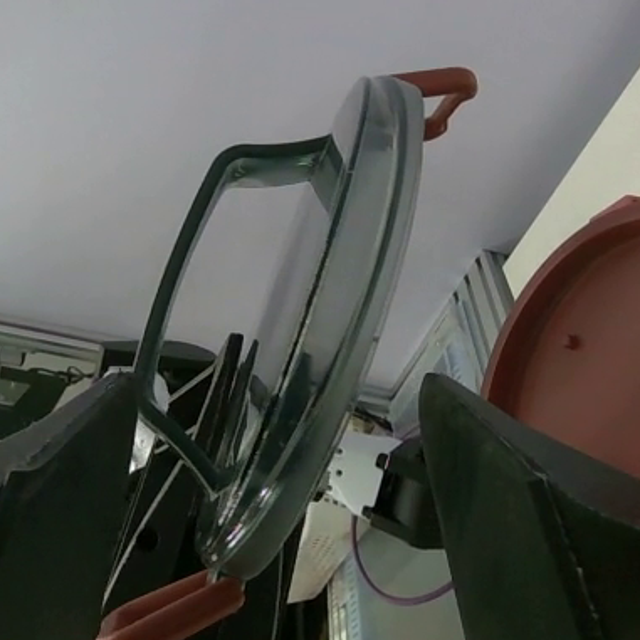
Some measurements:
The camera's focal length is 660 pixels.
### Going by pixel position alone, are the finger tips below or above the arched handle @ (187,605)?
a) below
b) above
b

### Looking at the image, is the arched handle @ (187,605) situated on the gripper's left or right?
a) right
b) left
b

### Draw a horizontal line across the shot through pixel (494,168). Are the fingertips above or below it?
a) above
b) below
b

